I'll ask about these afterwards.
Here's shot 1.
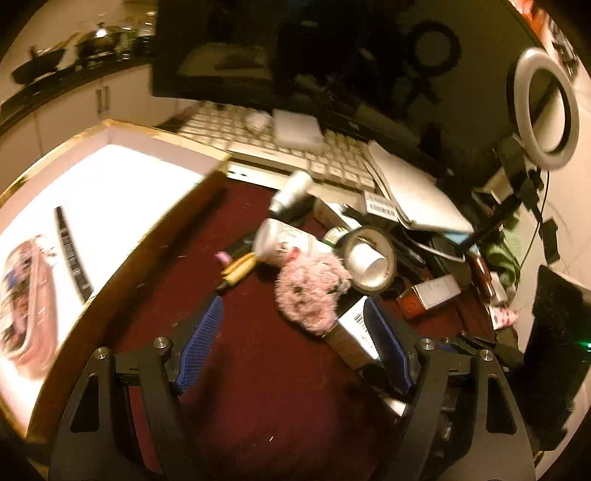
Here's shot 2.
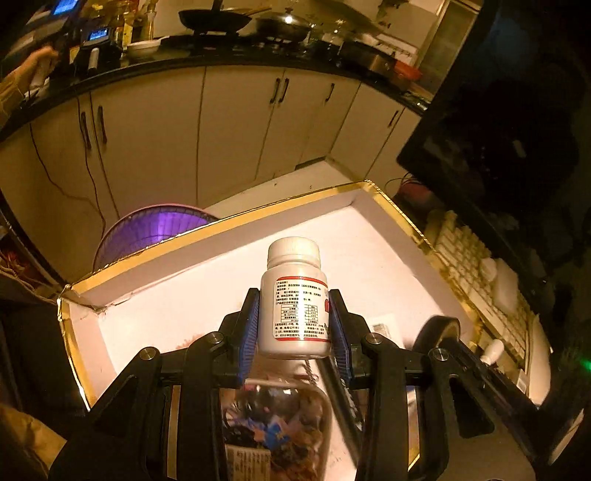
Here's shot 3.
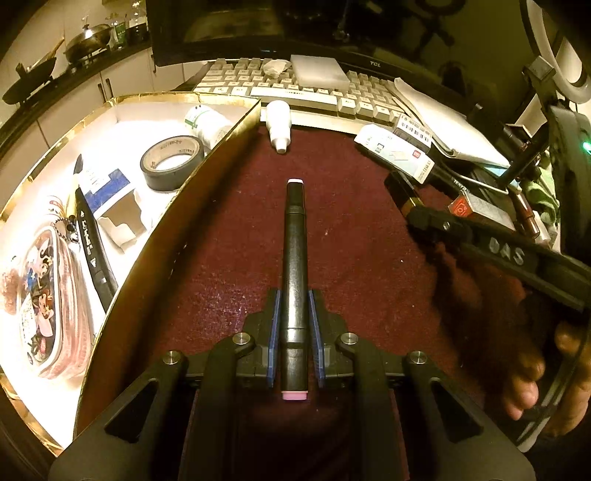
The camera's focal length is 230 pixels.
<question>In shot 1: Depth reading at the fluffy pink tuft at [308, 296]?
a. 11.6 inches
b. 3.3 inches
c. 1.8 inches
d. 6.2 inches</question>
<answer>d</answer>
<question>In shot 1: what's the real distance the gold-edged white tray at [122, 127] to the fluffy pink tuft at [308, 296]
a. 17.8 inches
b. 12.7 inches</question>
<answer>b</answer>
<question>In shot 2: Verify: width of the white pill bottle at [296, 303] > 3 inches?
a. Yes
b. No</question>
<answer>b</answer>
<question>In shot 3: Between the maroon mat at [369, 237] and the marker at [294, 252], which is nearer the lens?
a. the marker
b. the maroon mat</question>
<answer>a</answer>
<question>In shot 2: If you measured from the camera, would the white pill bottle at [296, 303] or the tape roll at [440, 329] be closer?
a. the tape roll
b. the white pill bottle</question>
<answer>b</answer>
